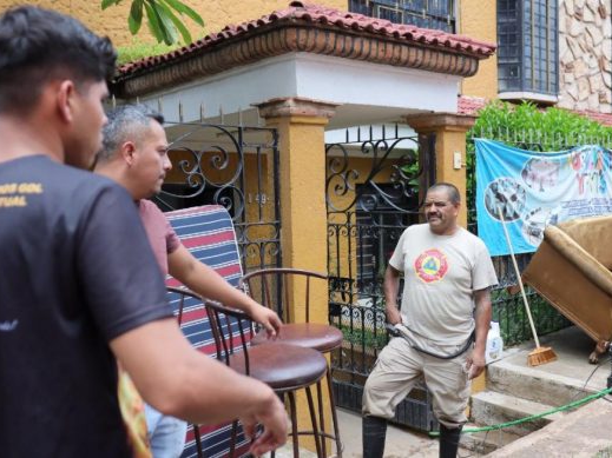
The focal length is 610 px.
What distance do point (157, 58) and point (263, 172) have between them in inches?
94.8

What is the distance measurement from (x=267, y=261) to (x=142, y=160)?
4.33 metres

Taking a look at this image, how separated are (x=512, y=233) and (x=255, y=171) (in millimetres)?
3810

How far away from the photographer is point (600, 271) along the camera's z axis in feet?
19.2

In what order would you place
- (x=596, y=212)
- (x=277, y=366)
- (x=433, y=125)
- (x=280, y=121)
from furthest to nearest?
(x=596, y=212) → (x=433, y=125) → (x=280, y=121) → (x=277, y=366)

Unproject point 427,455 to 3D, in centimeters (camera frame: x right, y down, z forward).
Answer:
(109, 203, 546)

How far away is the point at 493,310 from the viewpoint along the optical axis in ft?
21.5

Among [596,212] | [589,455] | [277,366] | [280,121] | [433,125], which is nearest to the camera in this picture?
[277,366]

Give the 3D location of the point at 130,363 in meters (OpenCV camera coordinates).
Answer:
(-0.32, 0.25, 1.13)

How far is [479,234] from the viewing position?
6.26 metres

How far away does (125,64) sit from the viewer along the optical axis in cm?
701

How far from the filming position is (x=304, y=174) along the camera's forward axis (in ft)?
15.6

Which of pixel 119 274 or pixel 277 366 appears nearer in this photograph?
pixel 119 274

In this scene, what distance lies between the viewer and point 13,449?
118 cm

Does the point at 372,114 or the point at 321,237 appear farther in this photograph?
the point at 372,114

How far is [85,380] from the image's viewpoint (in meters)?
1.19

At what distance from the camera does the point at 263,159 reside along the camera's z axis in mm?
7795

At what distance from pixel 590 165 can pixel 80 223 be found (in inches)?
303

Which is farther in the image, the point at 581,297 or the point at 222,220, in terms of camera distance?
the point at 581,297

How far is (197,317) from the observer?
11.6 ft

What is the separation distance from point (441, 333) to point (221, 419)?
306 cm

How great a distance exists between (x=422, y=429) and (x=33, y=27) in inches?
216

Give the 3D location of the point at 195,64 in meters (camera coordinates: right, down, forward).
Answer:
(-0.99, -1.48, 5.50)
